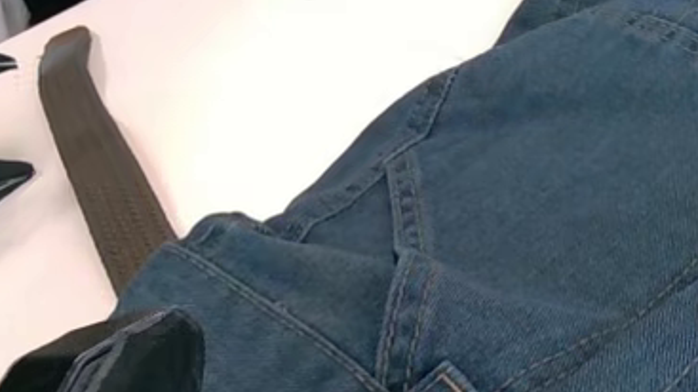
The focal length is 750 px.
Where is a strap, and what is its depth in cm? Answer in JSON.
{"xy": [128, 225], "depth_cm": 30.2}
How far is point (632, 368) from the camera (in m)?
0.19
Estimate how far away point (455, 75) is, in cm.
32.0
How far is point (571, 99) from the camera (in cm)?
28.7
